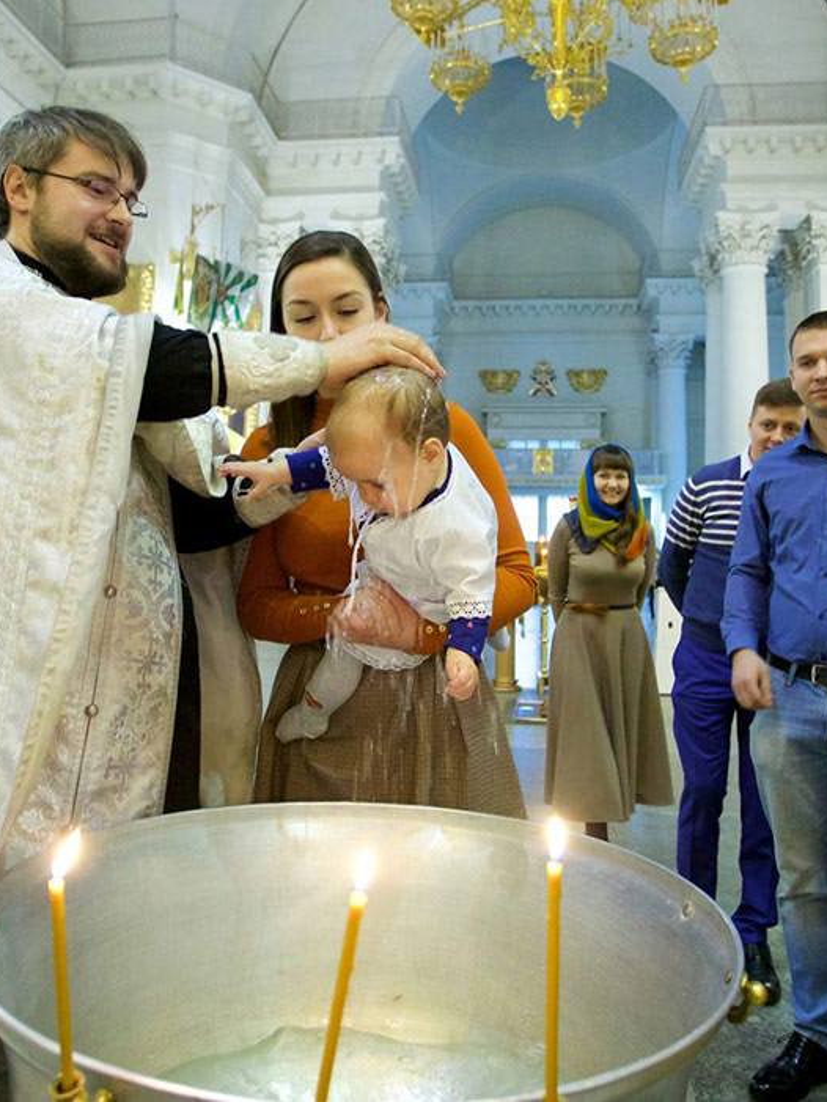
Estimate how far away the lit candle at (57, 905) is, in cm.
62.4
